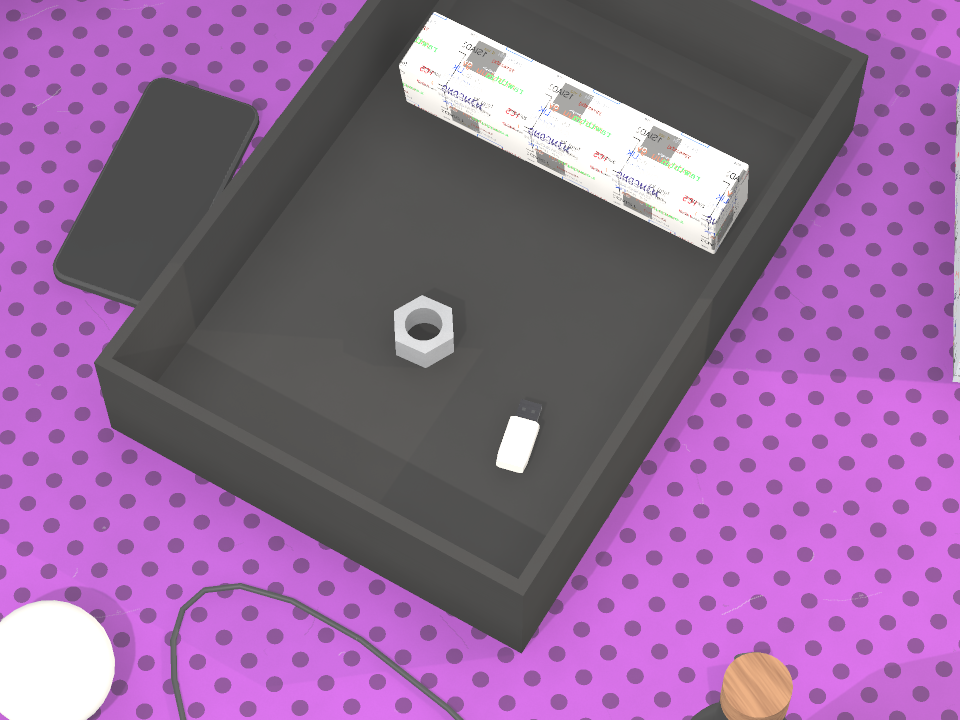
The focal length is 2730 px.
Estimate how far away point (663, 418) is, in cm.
147.4
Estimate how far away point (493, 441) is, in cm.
148.2
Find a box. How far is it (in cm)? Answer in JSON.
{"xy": [575, 132], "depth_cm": 152.4}
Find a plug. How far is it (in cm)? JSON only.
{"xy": [519, 437], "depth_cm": 147.4}
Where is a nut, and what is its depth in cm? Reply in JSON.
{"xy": [419, 315], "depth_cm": 151.0}
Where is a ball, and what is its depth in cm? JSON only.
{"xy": [53, 663], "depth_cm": 135.6}
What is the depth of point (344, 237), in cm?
154.5
